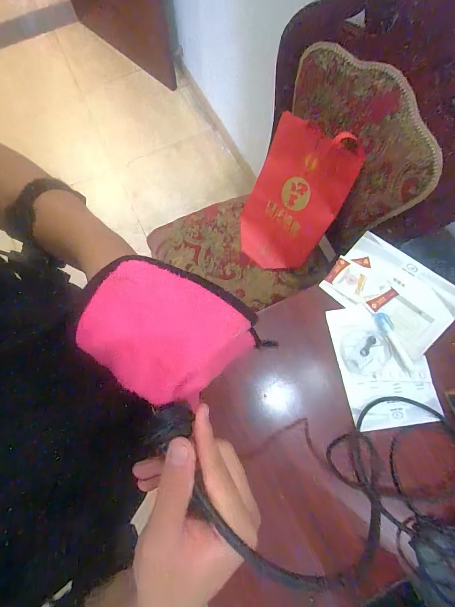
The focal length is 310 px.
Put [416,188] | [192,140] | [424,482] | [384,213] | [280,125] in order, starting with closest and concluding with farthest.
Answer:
[424,482], [416,188], [384,213], [280,125], [192,140]

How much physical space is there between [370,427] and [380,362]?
0.367 ft

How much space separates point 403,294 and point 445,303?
0.067 m

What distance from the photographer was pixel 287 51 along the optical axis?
28.24 inches

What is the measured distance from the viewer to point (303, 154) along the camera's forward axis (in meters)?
0.800

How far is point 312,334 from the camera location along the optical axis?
2.027ft

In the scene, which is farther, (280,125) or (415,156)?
(280,125)

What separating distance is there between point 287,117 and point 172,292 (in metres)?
0.767

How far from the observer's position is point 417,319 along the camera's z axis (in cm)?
59.3

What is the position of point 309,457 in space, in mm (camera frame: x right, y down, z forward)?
(135, 254, 561)

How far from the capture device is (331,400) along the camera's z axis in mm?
587

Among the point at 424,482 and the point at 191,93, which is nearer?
the point at 424,482

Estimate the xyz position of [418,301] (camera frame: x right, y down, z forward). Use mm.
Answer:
(346, -8, 601)

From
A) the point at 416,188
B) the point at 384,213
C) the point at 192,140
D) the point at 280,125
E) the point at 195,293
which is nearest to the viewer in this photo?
the point at 195,293

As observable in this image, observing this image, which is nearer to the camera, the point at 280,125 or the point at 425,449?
the point at 425,449

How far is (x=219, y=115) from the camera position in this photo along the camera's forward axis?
1840 mm

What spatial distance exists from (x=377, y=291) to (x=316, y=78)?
0.500 meters

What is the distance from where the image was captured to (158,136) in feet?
6.099

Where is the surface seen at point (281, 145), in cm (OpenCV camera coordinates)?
(14.7, -43.6, 84.4)

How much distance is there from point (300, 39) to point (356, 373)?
73.3 cm

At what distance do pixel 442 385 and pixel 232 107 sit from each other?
70.53 inches

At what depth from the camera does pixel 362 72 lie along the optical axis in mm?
618

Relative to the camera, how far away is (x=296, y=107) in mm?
762
